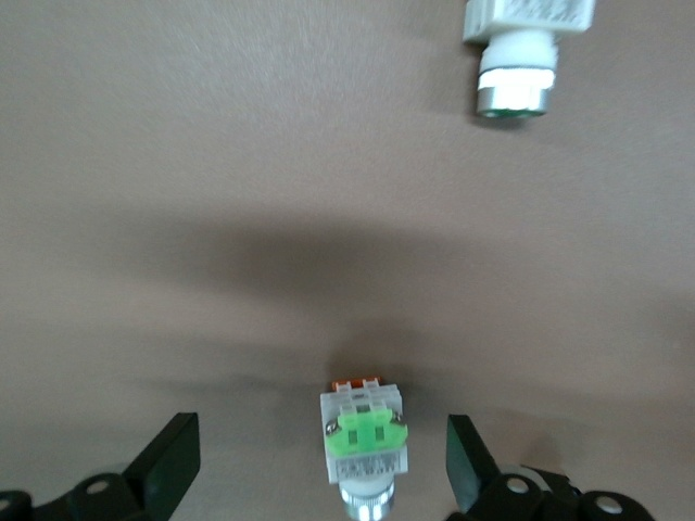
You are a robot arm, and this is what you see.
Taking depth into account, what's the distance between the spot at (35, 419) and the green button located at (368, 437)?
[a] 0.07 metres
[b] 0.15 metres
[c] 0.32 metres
b
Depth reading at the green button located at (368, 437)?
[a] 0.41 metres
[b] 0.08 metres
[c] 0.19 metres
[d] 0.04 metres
c
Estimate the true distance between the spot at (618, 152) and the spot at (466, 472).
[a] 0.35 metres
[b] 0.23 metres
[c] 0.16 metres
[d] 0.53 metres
c
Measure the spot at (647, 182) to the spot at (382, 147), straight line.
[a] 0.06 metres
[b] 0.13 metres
b
